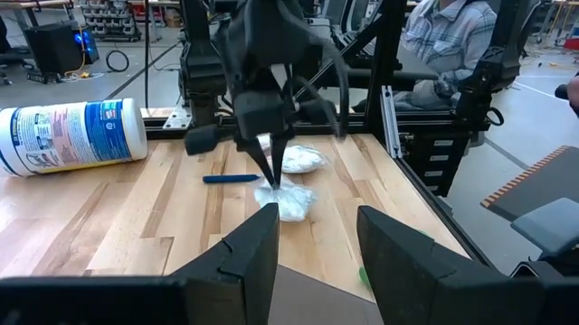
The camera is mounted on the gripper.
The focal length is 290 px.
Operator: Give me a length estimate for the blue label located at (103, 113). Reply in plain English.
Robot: It measures roughly 9.3 centimetres.
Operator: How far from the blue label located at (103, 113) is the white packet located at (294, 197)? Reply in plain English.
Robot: Straight line: 33.0 centimetres.
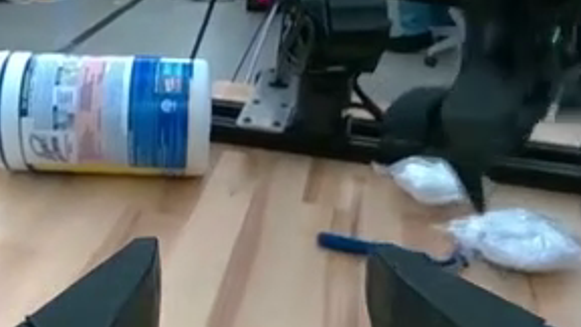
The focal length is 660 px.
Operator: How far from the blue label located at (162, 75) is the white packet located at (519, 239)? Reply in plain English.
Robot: Straight line: 31.6 centimetres.
